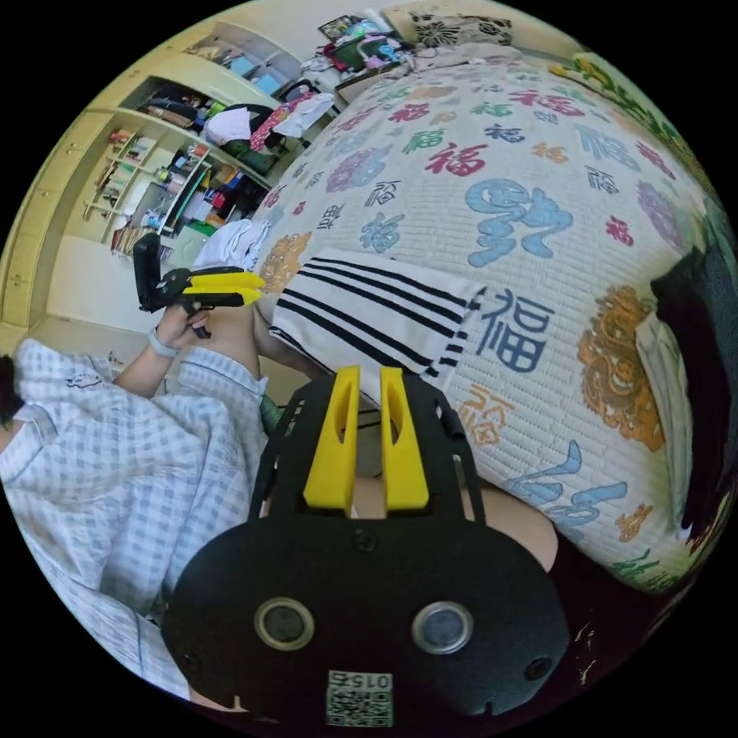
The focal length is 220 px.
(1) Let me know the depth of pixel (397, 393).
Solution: Roughly 9.7 cm.
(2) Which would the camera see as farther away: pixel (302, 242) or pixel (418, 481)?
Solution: Probably pixel (302, 242).
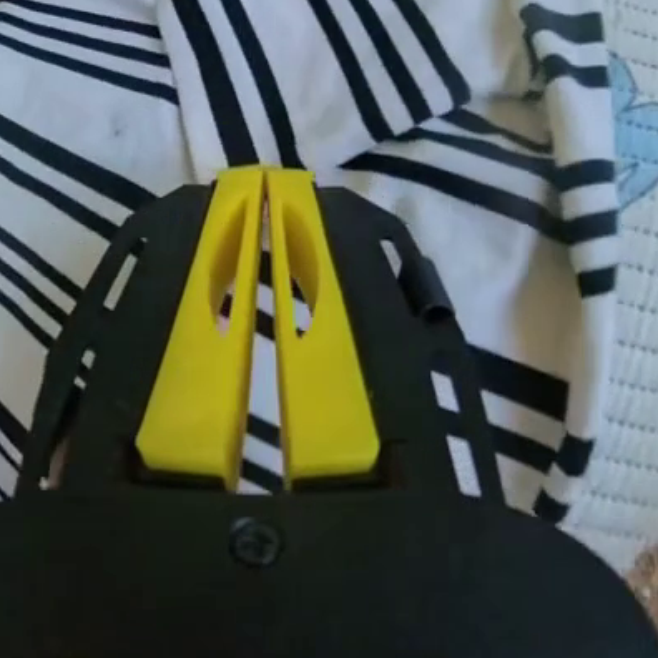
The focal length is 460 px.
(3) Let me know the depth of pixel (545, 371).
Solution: Roughly 18.1 cm.
